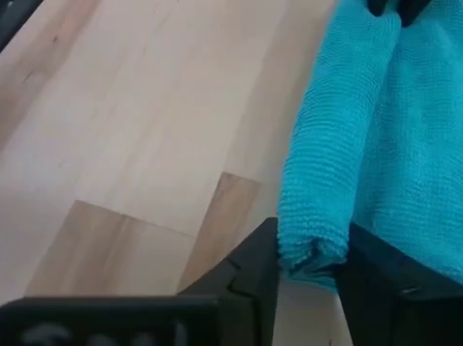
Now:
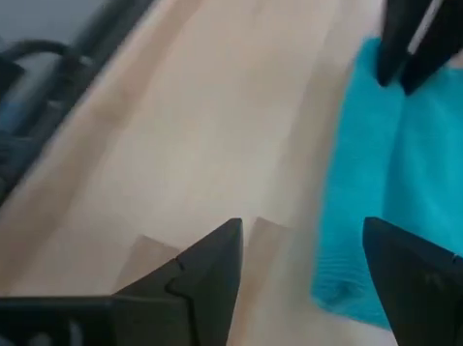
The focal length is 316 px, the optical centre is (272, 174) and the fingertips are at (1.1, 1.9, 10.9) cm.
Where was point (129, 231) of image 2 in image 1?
[62, 196]
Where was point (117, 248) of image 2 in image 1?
[47, 218]
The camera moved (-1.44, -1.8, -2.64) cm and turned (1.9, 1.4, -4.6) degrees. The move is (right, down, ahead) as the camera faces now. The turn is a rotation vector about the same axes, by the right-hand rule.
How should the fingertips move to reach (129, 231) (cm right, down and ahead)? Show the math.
Same point in image 1: (62, 196)
Lens distortion: small
With the camera's turn undone = (62, 196) rotated by (-1.9, -1.4, 4.6) degrees = (49, 189)
Shift in x = 49 - 129 = -80 px
Pixels from centre = 49 - 272 = -223 px
Depth = (focal length · move right - pixels from centre · move ahead) / shift = (316 · (-1.44) - (-223) · (-2.64)) / (-80) = (-455.04 - 588.72) / (-80) = -1043.76 / (-80) = 13.0 cm
Right of the camera = (x - centre x) · depth / focal length = (129 - 272) · 13.0 / 316 = -5.9 cm
Down from the camera = (y - centre y) · depth / focal length = (231 - 174) · 13.0 / 316 = 2.3 cm
From the fingertips = (right, down, depth) - fingertips = (-5.9, 2.3, 13.0) - (1.1, 1.9, 10.9) = (-7.0, 0.4, 2.1) cm
Would closing now pinch that exact spot? no
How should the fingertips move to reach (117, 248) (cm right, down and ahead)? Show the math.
Same point in image 1: (47, 218)
Lens distortion: small
With the camera's turn undone = (47, 218) rotated by (-1.9, -1.4, 4.6) degrees = (31, 211)
Shift in x = 31 - 117 = -86 px
Pixels from centre = 31 - 272 = -241 px
Depth = (focal length · move right - pixels from centre · move ahead) / shift = (316 · (-1.44) - (-241) · (-2.64)) / (-86) = (-455.04 - 636.24) / (-86) = -1091.28 / (-86) = 12.7 cm
Right of the camera = (x - centre x) · depth / focal length = (117 - 272) · 12.7 / 316 = -6.2 cm
Down from the camera = (y - centre y) · depth / focal length = (248 - 174) · 12.7 / 316 = 3.0 cm
From the fingertips = (right, down, depth) - fingertips = (-6.2, 3.0, 12.7) - (1.1, 1.9, 10.9) = (-7.3, 1.1, 1.8) cm
Would closing now pinch that exact spot? no
